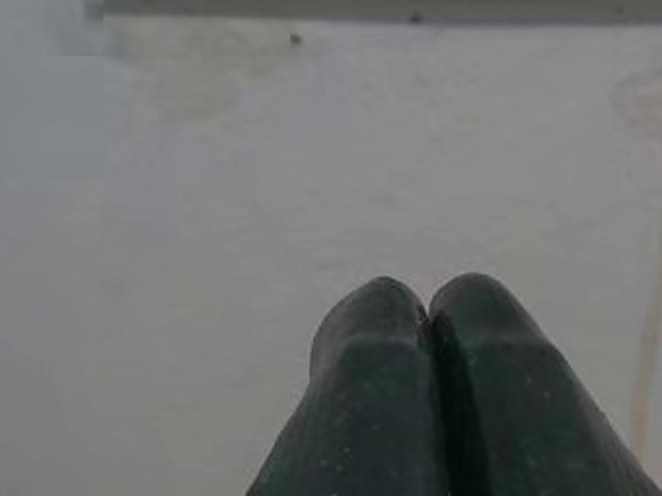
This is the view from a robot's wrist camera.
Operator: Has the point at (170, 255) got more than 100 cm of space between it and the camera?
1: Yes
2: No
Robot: 2
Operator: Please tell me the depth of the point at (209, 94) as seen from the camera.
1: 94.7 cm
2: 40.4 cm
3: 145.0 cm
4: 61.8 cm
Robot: 2
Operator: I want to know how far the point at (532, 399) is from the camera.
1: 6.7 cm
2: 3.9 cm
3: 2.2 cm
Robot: 1
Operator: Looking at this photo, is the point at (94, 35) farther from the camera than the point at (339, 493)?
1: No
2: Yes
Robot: 2
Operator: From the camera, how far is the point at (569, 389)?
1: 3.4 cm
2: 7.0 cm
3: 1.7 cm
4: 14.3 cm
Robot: 2
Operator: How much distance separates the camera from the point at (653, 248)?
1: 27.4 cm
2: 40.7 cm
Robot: 2
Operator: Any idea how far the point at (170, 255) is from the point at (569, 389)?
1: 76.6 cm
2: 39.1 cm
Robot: 2
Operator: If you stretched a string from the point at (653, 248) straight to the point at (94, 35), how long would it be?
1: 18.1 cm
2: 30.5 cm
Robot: 2
